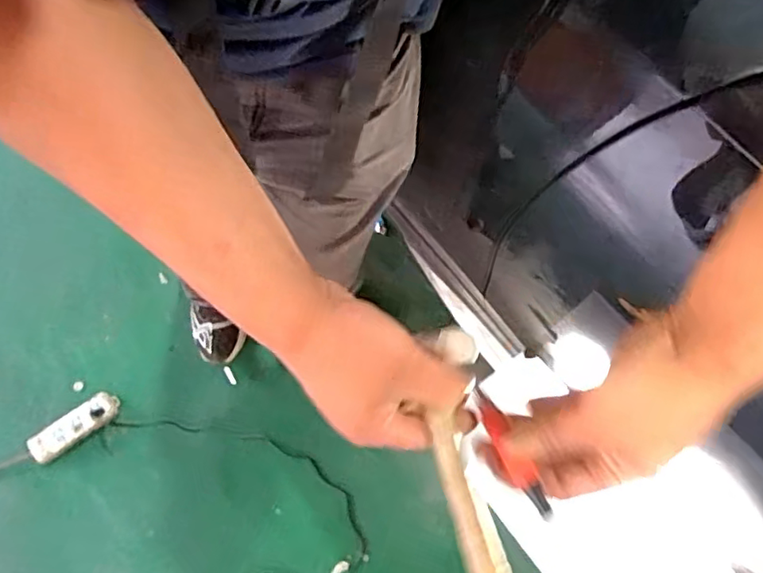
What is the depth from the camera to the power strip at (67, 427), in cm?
116.8
